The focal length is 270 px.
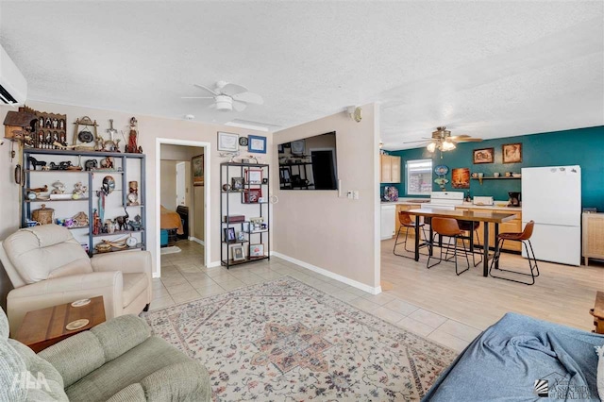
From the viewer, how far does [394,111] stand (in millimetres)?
3891

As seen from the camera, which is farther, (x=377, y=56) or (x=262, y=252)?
(x=262, y=252)

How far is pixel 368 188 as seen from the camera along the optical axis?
11.5 ft

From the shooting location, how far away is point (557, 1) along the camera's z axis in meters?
1.57

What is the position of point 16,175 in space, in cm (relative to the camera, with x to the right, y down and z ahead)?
(-307, -27, 295)

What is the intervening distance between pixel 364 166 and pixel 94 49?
290cm

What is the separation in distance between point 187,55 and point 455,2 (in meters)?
1.92

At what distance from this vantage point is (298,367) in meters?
2.05

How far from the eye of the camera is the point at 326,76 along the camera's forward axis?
2.65 meters

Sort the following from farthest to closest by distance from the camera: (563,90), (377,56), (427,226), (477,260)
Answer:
(427,226)
(477,260)
(563,90)
(377,56)

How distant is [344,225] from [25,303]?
10.8ft

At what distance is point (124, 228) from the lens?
3.75m

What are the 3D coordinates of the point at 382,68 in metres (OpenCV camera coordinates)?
(0.72, -1.19, 2.46)

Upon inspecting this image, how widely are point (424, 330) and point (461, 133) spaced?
14.5ft

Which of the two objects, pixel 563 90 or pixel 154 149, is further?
pixel 154 149

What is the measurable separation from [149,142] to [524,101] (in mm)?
5089

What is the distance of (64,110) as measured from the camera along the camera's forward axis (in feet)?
11.4

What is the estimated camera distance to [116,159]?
3.87 meters

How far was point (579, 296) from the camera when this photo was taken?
3342 millimetres

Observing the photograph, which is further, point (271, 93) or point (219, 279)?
point (219, 279)

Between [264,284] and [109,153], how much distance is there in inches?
106

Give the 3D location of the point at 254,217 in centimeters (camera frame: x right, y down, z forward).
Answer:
(-89, 31, 510)

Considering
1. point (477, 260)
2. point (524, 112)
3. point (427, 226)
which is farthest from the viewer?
point (427, 226)
